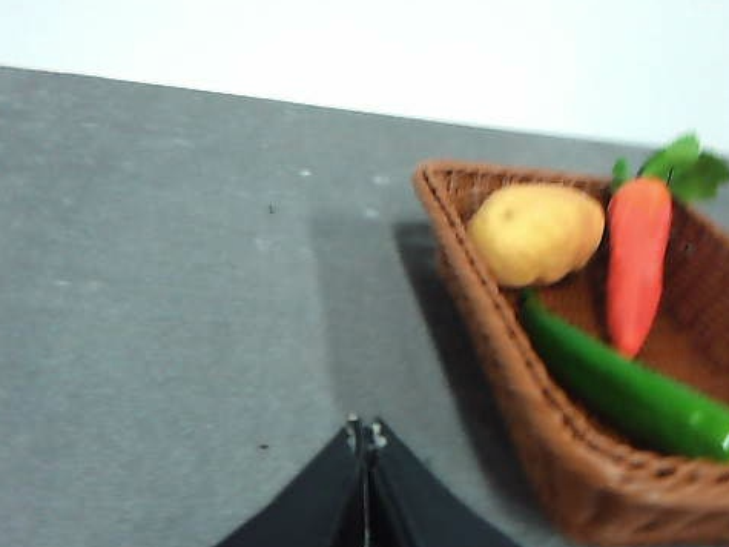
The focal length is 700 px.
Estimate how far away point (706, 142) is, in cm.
82.4
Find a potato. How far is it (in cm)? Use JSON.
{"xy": [534, 232], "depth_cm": 40.8}
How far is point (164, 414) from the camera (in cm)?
30.8
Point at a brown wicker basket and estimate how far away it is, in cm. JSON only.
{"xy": [559, 437], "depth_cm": 24.8}
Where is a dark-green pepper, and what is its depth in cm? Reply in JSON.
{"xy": [639, 391], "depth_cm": 31.9}
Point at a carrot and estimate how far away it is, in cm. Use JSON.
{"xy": [636, 260], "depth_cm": 40.9}
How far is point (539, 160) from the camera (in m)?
0.705
